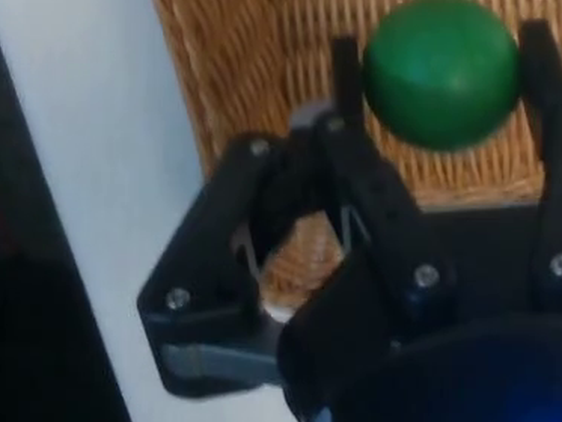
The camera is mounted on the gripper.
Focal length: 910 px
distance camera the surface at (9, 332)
The distance between the lens and the surface at (9, 332) is 162.7 cm.

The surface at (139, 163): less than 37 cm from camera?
no

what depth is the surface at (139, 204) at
The distance between the lens and the surface at (139, 204) is 48.6 cm.

